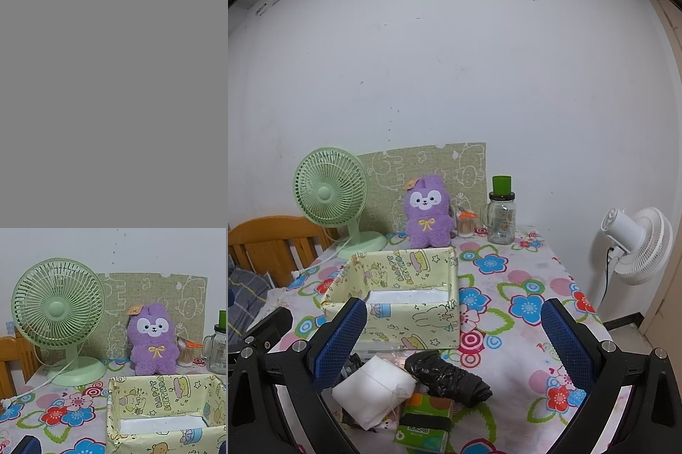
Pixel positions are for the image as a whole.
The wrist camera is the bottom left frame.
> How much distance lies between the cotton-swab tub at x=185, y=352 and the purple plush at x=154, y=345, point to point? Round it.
12 cm
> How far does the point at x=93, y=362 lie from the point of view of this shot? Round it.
64 cm
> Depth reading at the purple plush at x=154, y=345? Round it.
57 cm
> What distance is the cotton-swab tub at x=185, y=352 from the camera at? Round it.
62 cm
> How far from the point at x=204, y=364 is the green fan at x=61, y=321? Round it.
46 cm
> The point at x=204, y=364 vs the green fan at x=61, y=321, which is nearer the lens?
The green fan at x=61, y=321
